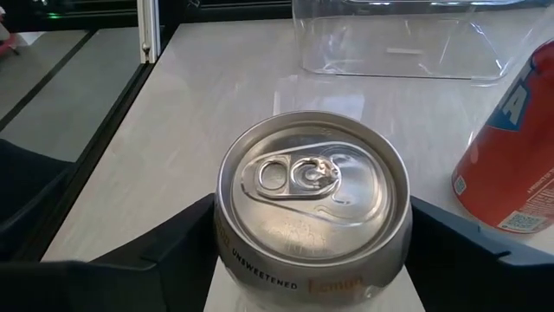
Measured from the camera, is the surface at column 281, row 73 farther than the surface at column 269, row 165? yes
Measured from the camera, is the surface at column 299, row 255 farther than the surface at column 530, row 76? no
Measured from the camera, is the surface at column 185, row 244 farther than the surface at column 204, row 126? no
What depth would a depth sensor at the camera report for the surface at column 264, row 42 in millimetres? 384
